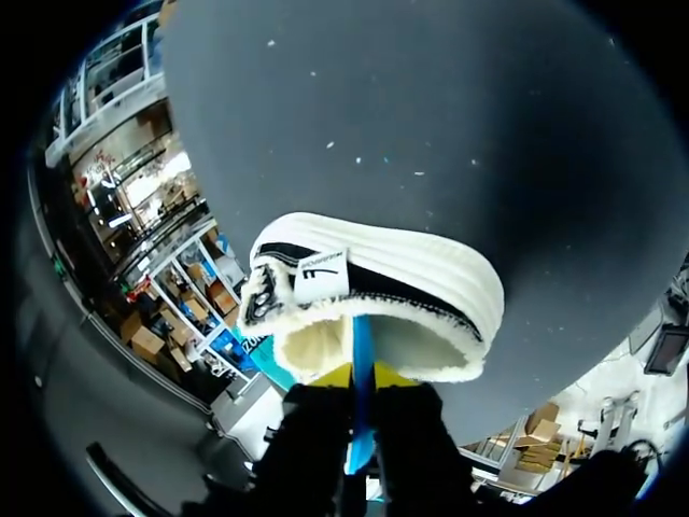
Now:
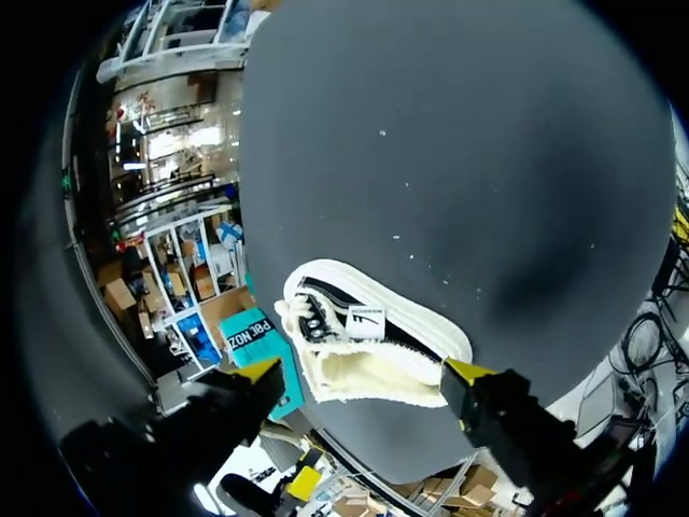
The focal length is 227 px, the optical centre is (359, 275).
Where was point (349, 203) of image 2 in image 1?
[272, 138]
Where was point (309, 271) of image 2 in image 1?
[264, 237]
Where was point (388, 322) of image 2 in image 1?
[354, 267]
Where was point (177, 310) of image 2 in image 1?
[206, 334]
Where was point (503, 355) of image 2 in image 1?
[552, 273]
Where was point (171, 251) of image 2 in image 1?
[180, 280]
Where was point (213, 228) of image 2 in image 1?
[213, 243]
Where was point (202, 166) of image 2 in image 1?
[185, 191]
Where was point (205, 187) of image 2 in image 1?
[190, 209]
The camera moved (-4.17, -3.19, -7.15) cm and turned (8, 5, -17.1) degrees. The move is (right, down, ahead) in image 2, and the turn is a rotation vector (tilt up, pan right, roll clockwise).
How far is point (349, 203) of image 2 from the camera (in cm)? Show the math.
Match in image 1: (272, 138)
Lens distortion: too large to triangulate
Depth by eye ~ 23.5 cm
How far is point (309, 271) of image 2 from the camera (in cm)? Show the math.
Match in image 1: (264, 237)
Lens distortion: too large to triangulate
Depth by eye ~ 27.5 cm
